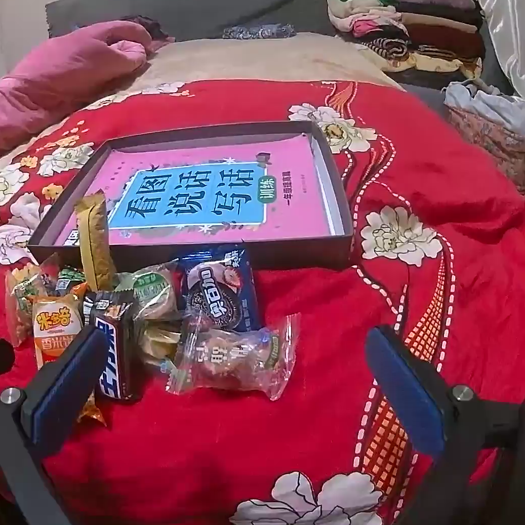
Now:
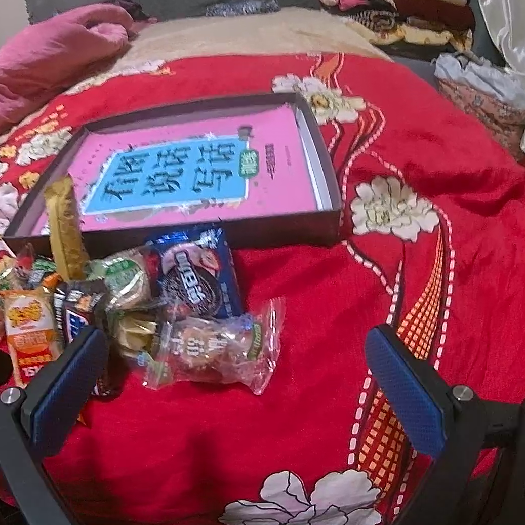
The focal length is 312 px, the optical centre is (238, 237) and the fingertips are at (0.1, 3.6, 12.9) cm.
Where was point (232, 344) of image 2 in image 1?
[252, 354]
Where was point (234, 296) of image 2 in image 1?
[253, 312]
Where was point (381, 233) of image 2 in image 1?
[389, 258]
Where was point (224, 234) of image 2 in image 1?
[246, 255]
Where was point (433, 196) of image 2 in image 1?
[437, 225]
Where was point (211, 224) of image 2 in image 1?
[233, 245]
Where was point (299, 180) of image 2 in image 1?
[314, 207]
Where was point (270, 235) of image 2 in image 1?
[286, 257]
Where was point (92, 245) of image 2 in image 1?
[119, 258]
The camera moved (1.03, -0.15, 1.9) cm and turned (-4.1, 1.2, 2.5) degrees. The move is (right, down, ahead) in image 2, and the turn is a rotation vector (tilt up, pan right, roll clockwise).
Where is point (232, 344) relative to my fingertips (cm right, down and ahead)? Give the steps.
Same point in image 1: (252, 354)
Lens distortion: small
With the camera's turn undone = (252, 354) rotated by (4.1, -1.2, -2.5) degrees = (250, 329)
Parallax in x = 250 - 232 = 18 px
Pixels from centre = 250 - 238 = 12 px
Depth = (focal length × move right - pixels from centre × move ahead) / parallax = (312 × 1.03 - 12 × 1.9) / 18 = (321.36 - 22.8) / 18 = 298.56 / 18 = 16.6 cm
Right of the camera ≈ -0.3 cm
Down from the camera ≈ 5.9 cm
Offset = (right, down, depth) - fingertips = (-0.3, 5.9, 16.6) - (0.1, 3.6, 12.9) = (-0.4, 2.3, 3.7) cm
Between the fingers? no
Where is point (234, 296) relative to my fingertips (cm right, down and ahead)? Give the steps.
Same point in image 1: (253, 312)
Lens distortion: small
With the camera's turn undone = (253, 312) rotated by (4.1, -1.2, -2.5) degrees = (249, 288)
Parallax in x = 249 - 234 = 15 px
Pixels from centre = 249 - 238 = 11 px
Depth = (focal length × move right - pixels from centre × move ahead) / parallax = (312 × 1.03 - 11 × 1.9) / 15 = (321.36 - 20.9) / 15 = 300.46 / 15 = 20.0 cm
Right of the camera = (x - centre x) × depth / focal length = (234 - 238) × 20.0 / 312 = -0.3 cm
Down from the camera = (y - centre y) × depth / focal length = (296 - 237) × 20.0 / 312 = 3.8 cm
Offset = (right, down, depth) - fingertips = (-0.3, 3.8, 20.0) - (0.1, 3.6, 12.9) = (-0.4, 0.2, 7.1) cm
Between the fingers? no
